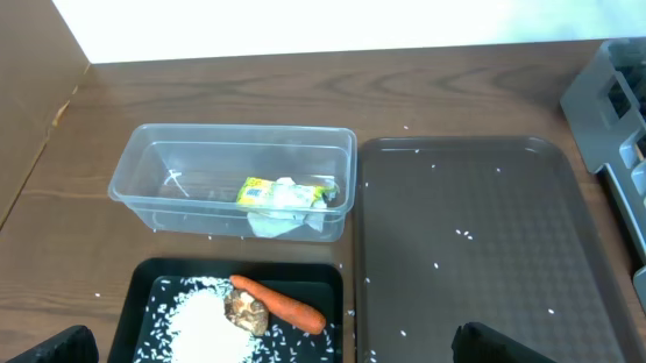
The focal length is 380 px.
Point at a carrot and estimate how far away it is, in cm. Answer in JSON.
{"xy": [285, 307], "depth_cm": 45.7}
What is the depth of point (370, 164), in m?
0.58
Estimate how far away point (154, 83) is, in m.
0.76
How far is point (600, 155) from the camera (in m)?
0.52
